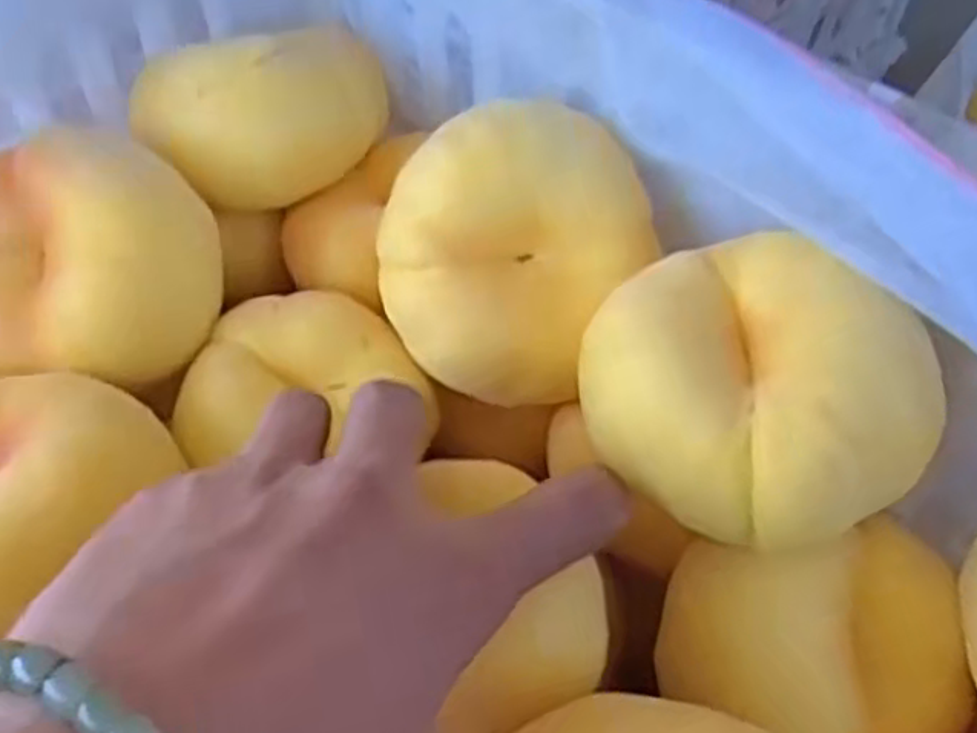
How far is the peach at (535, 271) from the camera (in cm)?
27.1
